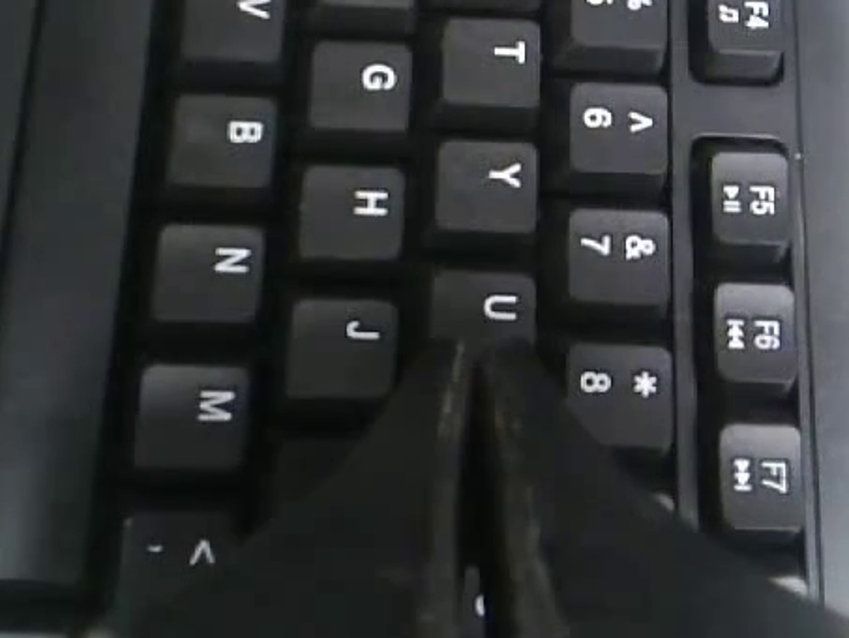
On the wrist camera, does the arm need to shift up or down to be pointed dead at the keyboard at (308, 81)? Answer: Nudge it up.
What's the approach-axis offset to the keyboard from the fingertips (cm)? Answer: Roughly 3.1 cm.
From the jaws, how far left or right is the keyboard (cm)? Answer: Roughly 2.4 cm to the left.
